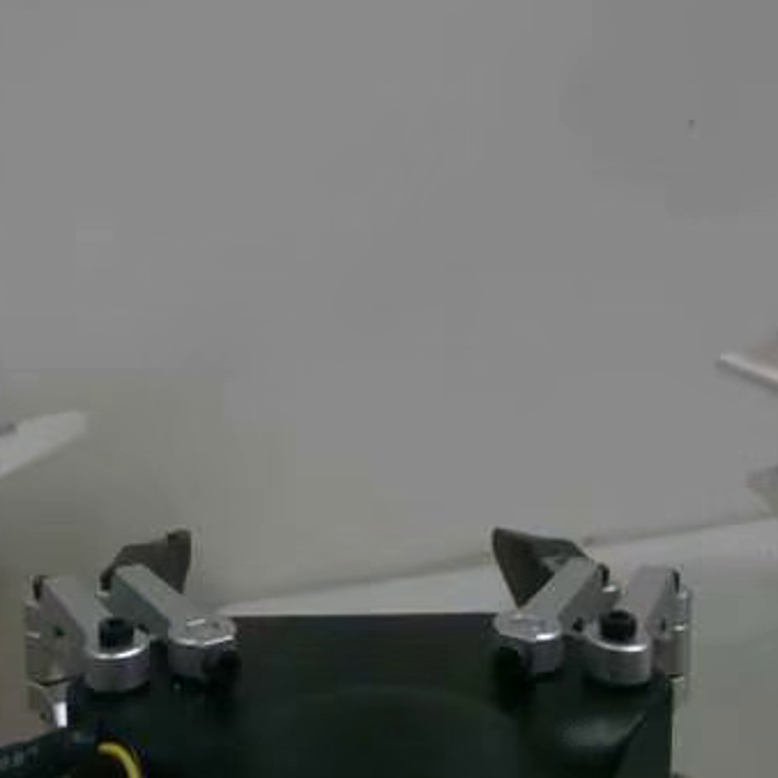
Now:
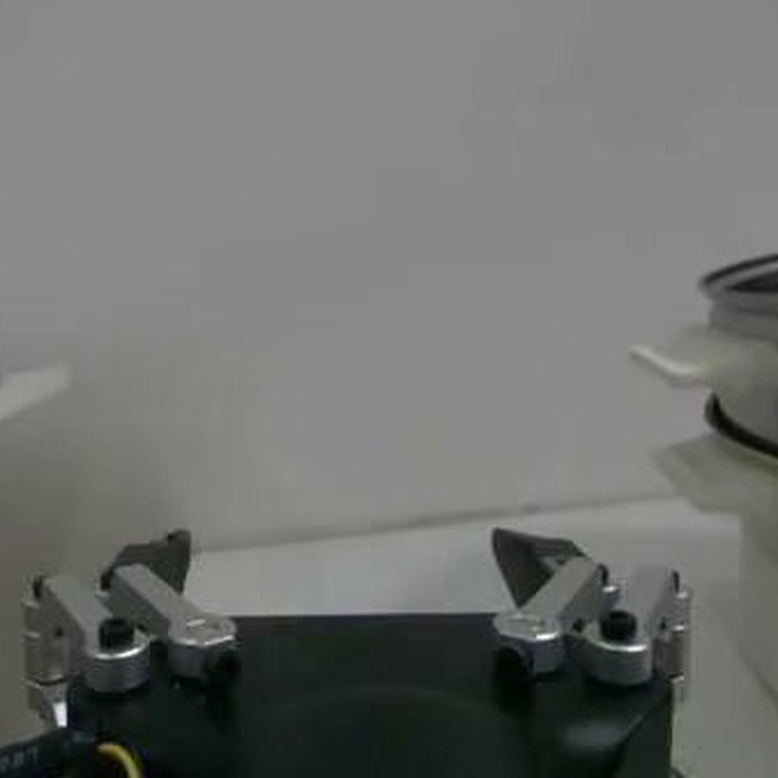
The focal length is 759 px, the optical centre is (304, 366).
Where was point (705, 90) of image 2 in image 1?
[753, 82]
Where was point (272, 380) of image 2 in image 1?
[302, 414]
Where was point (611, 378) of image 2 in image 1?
[668, 395]
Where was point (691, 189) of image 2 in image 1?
[745, 188]
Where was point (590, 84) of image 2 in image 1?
[628, 82]
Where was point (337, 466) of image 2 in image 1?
[376, 503]
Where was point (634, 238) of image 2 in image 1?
[685, 243]
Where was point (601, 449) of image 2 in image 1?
[663, 473]
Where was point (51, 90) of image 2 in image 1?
[58, 121]
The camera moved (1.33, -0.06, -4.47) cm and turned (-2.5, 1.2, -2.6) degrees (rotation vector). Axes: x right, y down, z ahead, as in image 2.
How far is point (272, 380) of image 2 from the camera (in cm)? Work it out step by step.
In image 1: (302, 414)
Lens distortion: small
Corrected for the turn = (302, 414) rotated by (2.5, -1.2, 2.6) degrees = (285, 380)
Disparity in x = 285 - 272 = 13 px
Pixels from centre = 285 - 304 = -19 px
Depth = (focal length * move right - pixels from centre * move ahead) / disparity = (759 * 1.33 - (-19) * (-4.47)) / 13 = (1009.47 - 84.93) / 13 = 924.54 / 13 = 71.1 cm
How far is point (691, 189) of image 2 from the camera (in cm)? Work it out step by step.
In image 1: (745, 188)
Lens distortion: small
Corrected for the turn = (745, 188) rotated by (2.5, -1.2, 2.6) degrees = (737, 175)
Disparity in x = 737 - 691 = 46 px
Pixels from centre = 737 - 304 = 433 px
Depth = (focal length * move right - pixels from centre * move ahead) / disparity = (759 * 1.33 - 433 * (-4.47)) / 46 = (1009.47 - (-1935.51)) / 46 = 2944.98 / 46 = 64.0 cm
